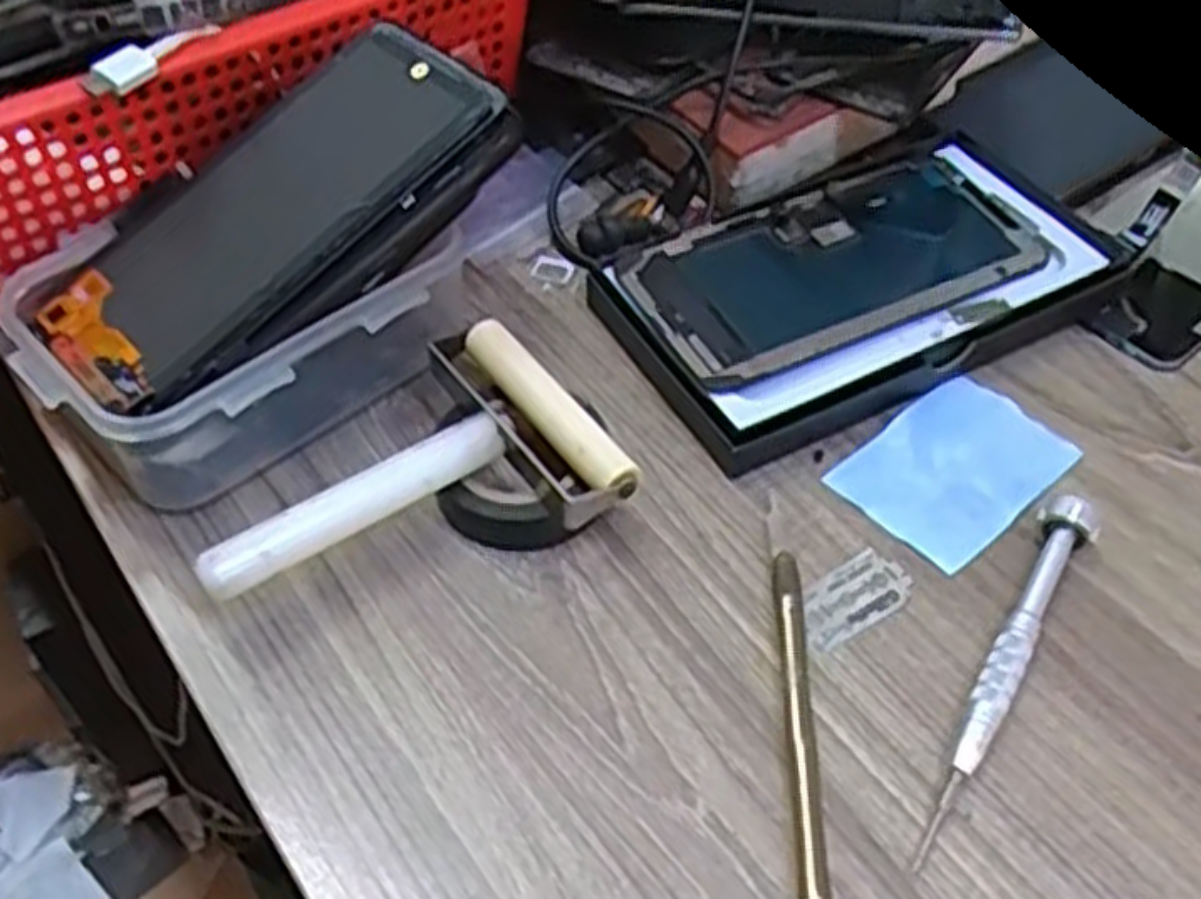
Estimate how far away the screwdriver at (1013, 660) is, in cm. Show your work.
Edges: (1092, 505), (911, 870)
Actual size parallel to the image plane ≈ 11.6 cm
Size in the image = √((1092 − 911)² + (870 − 505)²) = 407 px
Focal length ≈ 1200 px
Depth = focal length × actual size ÷ size in the image = 1200 × 11.6 ÷ 407 = 34.2 cm
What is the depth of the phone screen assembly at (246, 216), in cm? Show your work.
Edges: (75, 381), (487, 79)
Actual size parallel to the image plane ≈ 16.4 cm
Size in the image = √((487 − 75)² + (381 − 79)²) = 511 px
Depth = focal length × actual size ÷ size in the image = 1200 × 16.4 ÷ 511 = 38.5 cm
